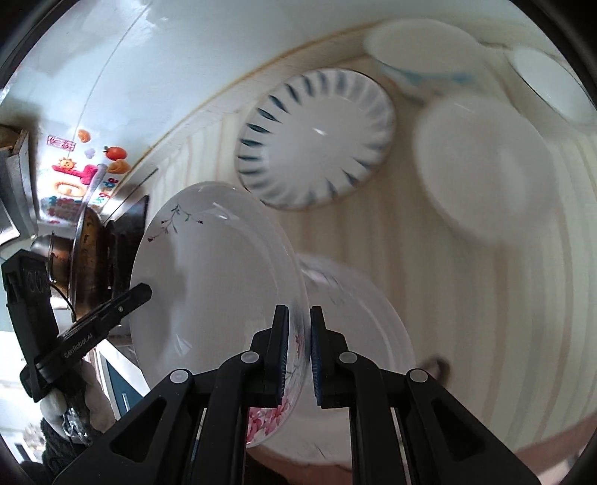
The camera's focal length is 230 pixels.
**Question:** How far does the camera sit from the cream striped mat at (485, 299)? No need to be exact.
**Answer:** 137mm

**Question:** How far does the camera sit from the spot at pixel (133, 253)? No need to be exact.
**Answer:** 440mm

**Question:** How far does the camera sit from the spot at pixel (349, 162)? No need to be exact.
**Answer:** 211mm

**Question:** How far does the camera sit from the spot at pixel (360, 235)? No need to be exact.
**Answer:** 199mm

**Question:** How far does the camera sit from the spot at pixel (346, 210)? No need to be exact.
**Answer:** 207mm

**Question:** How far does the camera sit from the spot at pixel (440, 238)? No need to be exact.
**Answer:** 163mm

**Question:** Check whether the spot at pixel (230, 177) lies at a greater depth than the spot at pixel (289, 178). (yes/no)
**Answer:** yes

